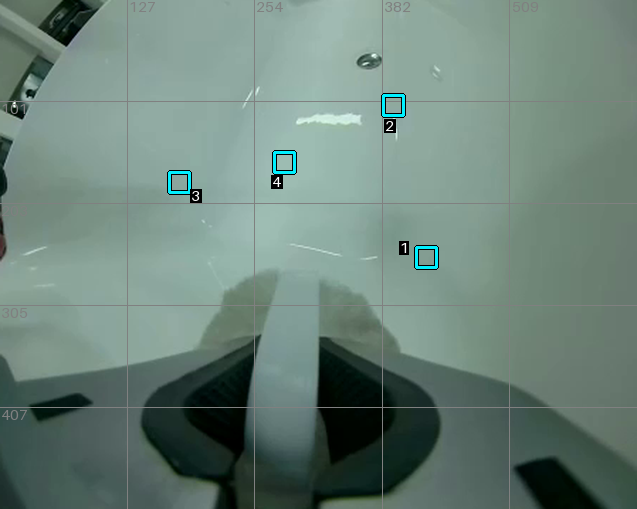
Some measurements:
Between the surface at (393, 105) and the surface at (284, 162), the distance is 28.1 centimeters.
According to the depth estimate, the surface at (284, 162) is 45.8 centimeters from the camera.
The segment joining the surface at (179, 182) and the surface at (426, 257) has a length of 55.6 centimeters.
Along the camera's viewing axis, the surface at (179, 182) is 43.5 centimeters out.
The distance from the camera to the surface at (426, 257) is 36.4 centimeters.
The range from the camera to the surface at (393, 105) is 40.3 centimeters.
